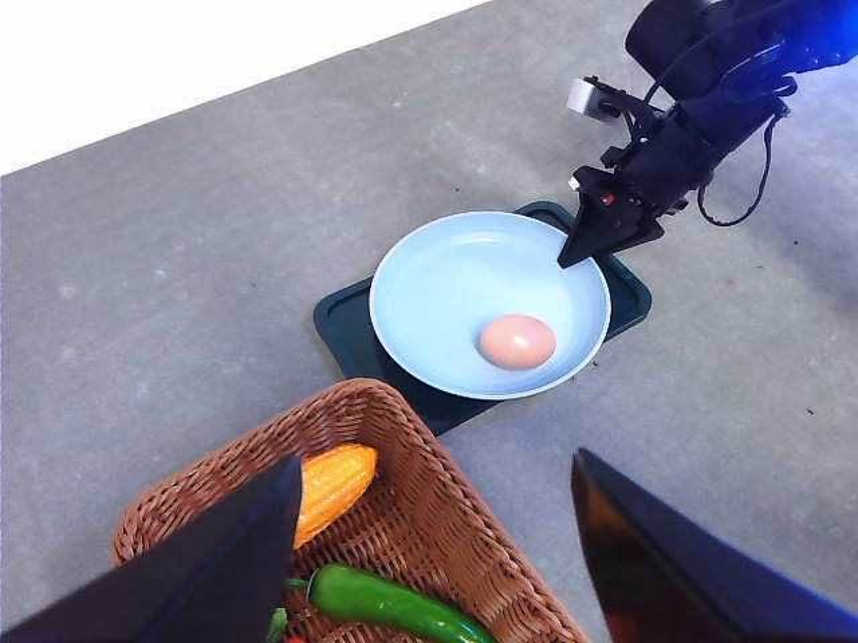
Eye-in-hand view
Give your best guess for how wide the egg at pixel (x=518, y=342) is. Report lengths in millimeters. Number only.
63
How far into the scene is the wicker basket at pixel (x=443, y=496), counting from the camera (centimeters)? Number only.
39.3
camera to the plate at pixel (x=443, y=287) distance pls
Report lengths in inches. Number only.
22.0
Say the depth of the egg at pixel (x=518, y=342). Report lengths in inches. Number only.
19.2
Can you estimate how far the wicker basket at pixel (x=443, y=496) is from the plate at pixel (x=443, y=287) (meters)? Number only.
0.219
